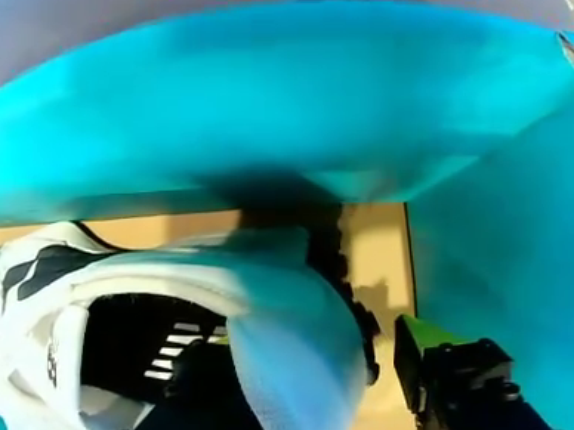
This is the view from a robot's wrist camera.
depth from camera for point [379, 19] 37 millimetres
depth from camera for point [401, 410] 164 millimetres
depth from camera for point [159, 343] 127 millimetres
depth from camera for point [361, 105] 59 millimetres
depth from camera for point [497, 82] 45 millimetres
